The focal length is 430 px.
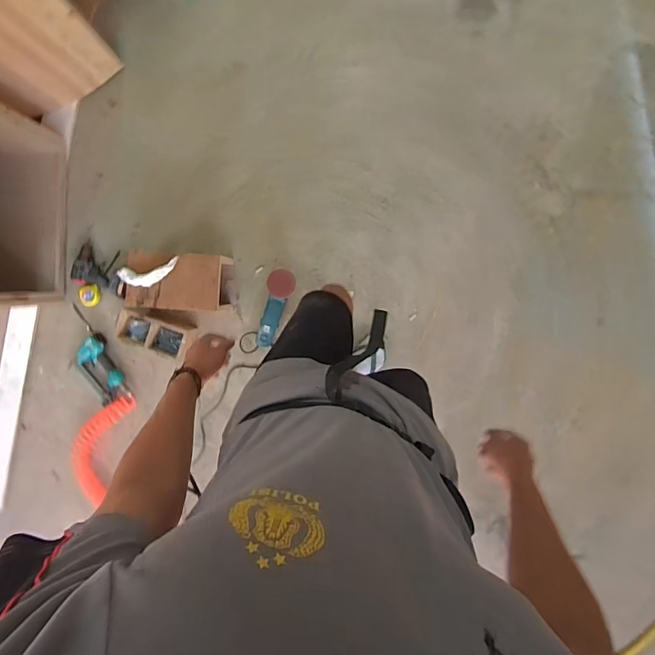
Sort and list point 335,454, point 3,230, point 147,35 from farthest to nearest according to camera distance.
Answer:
1. point 147,35
2. point 3,230
3. point 335,454

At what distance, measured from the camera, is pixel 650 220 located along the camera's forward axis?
5.043ft

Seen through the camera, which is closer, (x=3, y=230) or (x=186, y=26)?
(x=3, y=230)

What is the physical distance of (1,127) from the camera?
1241 millimetres

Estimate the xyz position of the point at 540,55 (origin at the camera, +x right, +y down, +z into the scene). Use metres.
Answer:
(0.819, -1.059, 1.642)

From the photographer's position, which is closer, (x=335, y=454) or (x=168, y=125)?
(x=335, y=454)

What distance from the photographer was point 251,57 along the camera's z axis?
1.60 meters

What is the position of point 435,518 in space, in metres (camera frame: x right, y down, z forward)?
(0.084, 0.151, 0.377)

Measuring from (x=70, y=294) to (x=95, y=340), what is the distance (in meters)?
0.23

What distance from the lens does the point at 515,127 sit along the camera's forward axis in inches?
61.03

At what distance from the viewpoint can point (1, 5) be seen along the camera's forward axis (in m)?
1.01

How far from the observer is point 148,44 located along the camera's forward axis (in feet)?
5.25

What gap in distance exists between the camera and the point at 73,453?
5.478ft

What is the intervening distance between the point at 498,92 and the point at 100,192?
5.124ft

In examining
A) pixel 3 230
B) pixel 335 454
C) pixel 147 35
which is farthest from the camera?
pixel 147 35

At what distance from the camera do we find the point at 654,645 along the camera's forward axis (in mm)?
1624

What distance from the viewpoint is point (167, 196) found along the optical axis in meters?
1.56

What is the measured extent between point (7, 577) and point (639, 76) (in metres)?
2.14

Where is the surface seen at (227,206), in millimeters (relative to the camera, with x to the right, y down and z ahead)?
(-381, -464, 1540)

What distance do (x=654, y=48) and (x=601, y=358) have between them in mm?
1139

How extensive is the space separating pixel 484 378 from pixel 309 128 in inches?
42.37

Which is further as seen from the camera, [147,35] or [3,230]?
[147,35]

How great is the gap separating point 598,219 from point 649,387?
585 millimetres
